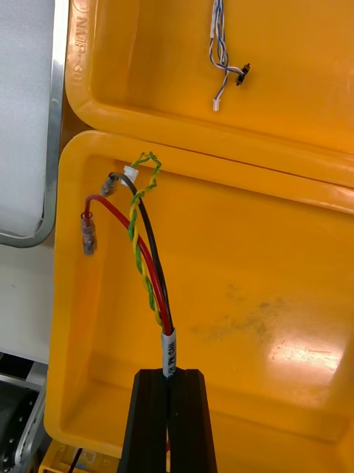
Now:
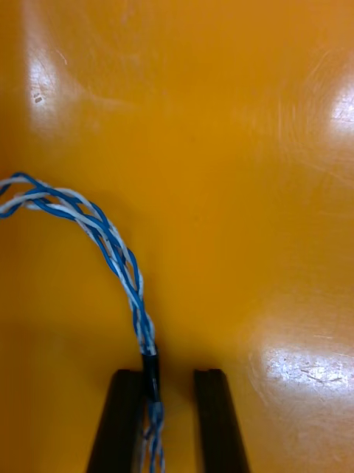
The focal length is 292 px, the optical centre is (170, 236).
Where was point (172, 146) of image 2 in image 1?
out of view
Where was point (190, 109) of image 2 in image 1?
out of view
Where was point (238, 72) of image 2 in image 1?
out of view
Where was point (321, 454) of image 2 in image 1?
[323, 29]
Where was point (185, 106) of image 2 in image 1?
out of view
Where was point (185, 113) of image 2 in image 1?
out of view
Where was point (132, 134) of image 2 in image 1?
out of view
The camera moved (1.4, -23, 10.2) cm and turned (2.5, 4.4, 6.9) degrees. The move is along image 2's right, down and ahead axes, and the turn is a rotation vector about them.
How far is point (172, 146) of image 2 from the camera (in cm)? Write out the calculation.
Match in image 1: out of view, so can't triangulate
Estimated depth ≈ 7.8 cm
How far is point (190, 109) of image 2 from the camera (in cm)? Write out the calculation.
Match in image 1: out of view, so can't triangulate
Estimated depth ≈ 7.5 cm
